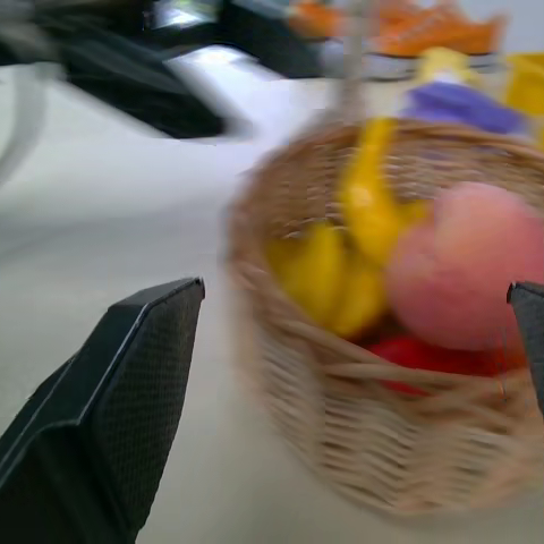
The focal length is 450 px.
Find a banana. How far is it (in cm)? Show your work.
Position in the image: (372, 214)
Endpoints: (340, 195), (388, 191)
Size in pixels = sqrt((388 - 340)^2 + (195 - 191)^2) = 48 px
Physical size: about 2.6 cm
Depth = focal length * physical size / size in pixels = 450 * 2.6 / 48 = 24.4 cm
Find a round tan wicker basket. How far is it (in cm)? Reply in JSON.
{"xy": [462, 447], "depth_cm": 14.3}
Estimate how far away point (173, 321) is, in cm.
8.4
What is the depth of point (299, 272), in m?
0.229
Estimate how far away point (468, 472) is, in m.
0.155
